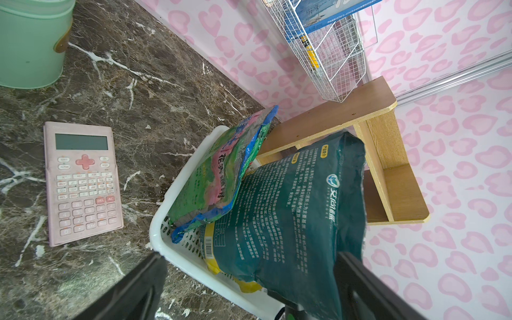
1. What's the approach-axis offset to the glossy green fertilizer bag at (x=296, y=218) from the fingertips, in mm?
87 mm
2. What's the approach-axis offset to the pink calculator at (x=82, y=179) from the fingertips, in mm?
162 mm
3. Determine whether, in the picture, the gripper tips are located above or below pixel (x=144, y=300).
above
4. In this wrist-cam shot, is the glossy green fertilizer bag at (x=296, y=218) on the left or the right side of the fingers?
right
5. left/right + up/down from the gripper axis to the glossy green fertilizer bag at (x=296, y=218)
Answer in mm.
right 51 mm, down 56 mm
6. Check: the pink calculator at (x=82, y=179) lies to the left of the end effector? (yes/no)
yes
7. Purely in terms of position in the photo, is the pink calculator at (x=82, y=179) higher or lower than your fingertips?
higher
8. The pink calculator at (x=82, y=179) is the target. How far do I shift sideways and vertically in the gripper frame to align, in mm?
left 248 mm, down 56 mm
